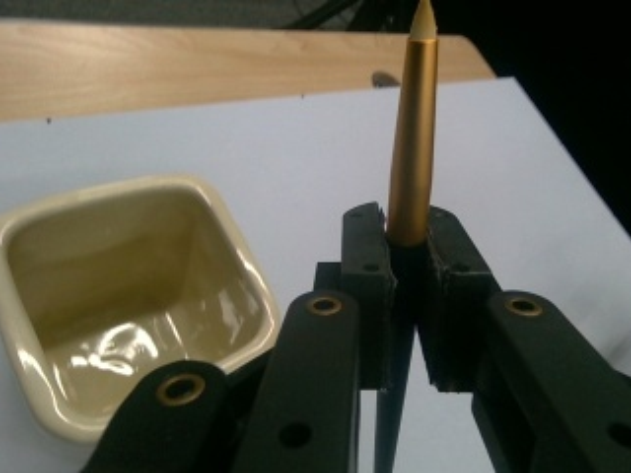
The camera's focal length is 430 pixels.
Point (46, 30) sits 0.343 m from the camera.
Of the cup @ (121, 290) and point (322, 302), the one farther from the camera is the cup @ (121, 290).
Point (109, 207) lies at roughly 0.168 m from the camera.
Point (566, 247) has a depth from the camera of 0.485 m.
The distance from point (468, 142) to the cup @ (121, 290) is 0.408 m.
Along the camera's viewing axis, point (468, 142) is 0.493 m out.
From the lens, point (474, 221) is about 0.431 m away.
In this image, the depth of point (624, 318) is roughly 0.468 m.
